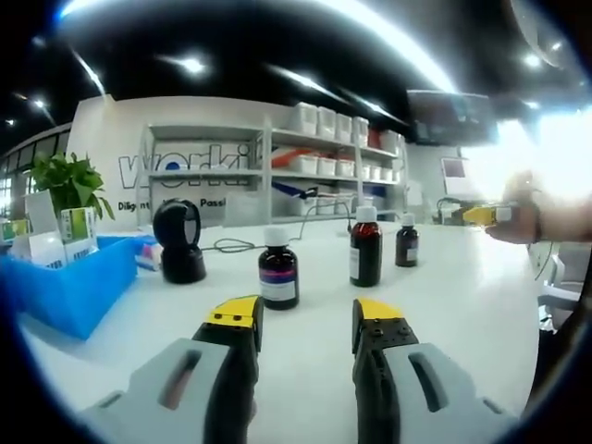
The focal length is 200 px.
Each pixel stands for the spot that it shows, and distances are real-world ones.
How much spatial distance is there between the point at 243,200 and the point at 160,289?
1.15m

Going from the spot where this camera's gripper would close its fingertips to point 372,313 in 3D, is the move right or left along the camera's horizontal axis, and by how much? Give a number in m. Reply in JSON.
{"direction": "right", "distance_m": 0.038}

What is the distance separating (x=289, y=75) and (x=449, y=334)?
253.4 centimetres

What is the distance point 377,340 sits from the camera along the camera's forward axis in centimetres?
6.5

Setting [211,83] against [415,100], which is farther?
[211,83]

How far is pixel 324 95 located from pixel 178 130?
185.8 centimetres

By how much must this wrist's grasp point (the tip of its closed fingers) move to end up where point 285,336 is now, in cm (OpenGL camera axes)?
(-1.3, -6.0, -3.8)

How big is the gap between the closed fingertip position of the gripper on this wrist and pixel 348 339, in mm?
80

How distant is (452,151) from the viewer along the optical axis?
2.808ft

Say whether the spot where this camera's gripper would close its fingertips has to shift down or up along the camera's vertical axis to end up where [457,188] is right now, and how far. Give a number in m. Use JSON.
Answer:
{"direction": "up", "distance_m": 0.232}

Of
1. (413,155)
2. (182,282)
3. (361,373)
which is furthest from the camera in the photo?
(413,155)

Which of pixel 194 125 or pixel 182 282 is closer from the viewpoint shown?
pixel 182 282

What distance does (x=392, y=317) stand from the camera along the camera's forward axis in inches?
3.15

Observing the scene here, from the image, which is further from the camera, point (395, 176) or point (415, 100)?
point (395, 176)

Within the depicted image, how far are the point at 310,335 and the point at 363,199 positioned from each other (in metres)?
1.99

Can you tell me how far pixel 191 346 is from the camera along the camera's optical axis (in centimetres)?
6.0

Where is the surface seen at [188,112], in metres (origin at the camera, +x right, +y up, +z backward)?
(-1.101, 1.039, -1.468)

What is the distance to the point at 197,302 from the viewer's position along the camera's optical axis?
0.21m

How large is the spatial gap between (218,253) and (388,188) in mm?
2299

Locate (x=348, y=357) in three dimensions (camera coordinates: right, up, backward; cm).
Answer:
(3.8, -11.2, -12.8)

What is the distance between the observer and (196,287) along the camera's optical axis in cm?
25.8

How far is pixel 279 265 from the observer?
206 millimetres

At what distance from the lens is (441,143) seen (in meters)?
0.84

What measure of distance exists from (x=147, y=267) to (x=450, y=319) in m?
0.49

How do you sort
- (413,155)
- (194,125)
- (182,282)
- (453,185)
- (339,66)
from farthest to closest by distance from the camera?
(413,155) > (339,66) > (194,125) > (453,185) > (182,282)

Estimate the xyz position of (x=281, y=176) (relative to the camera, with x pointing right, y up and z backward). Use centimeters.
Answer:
(-17.0, 36.9, -164.7)

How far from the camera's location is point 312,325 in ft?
0.59
